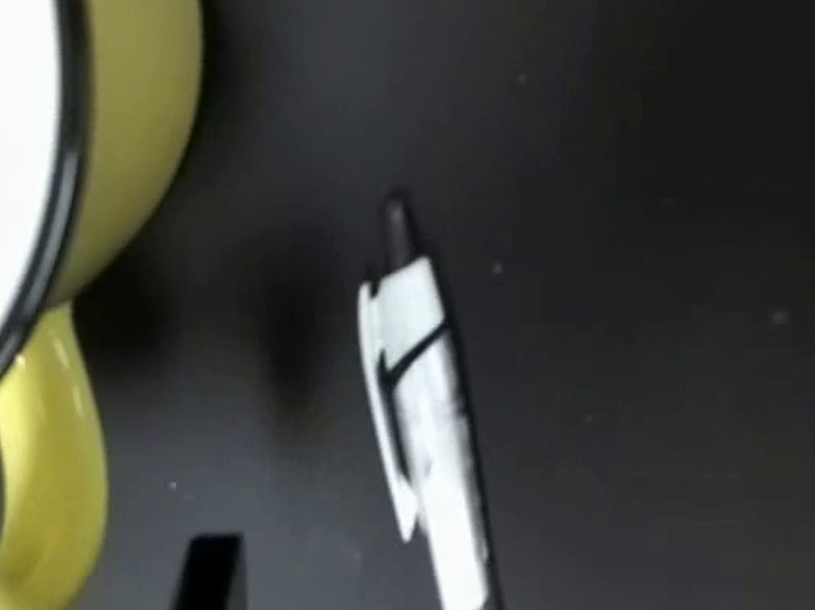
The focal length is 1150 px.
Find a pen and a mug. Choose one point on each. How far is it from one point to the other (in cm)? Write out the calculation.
Pen: at (452, 518), depth ≈ 19.7 cm
Mug: at (136, 74), depth ≈ 13.7 cm
Difference across the image ≈ 7.1 cm
Depth difference = 19.7 − 13.7 = 6.0 cm
Straight-line distance = √(difference across the image² + depth difference²) = √(7.1² + 6.0²) = 9.3 cm
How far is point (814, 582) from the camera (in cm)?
20.4
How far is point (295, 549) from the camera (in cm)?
20.7
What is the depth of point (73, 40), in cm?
10.4
